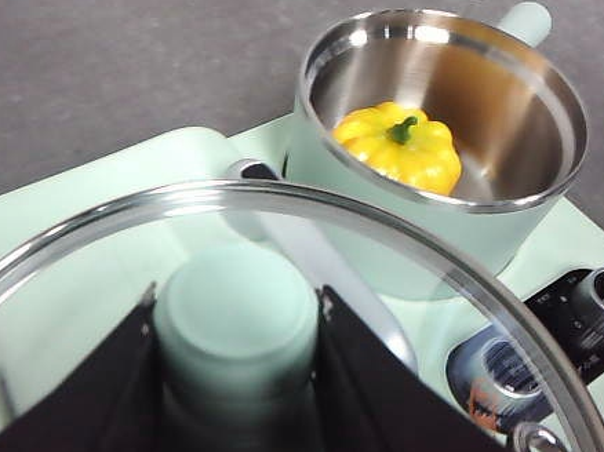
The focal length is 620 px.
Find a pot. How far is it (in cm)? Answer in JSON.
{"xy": [377, 215], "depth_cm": 17.1}
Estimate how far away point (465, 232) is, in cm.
30.8
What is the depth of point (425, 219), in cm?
30.5
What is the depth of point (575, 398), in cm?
13.4
